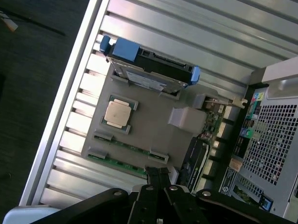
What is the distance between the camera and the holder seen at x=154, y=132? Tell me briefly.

That's 37.1cm.

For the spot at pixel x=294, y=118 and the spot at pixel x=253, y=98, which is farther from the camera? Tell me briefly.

The spot at pixel x=253, y=98 is further away.

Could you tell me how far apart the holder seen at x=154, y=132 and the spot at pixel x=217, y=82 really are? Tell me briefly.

Around 16.0cm.

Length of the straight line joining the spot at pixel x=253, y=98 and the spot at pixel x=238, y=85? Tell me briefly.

Best guess: 4.1cm.

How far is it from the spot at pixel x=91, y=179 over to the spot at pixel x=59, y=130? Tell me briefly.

Straight line: 11.4cm.

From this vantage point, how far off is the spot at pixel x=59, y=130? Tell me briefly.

It's 37.3cm away.

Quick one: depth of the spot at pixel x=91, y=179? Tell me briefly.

Maybe 37.8cm.

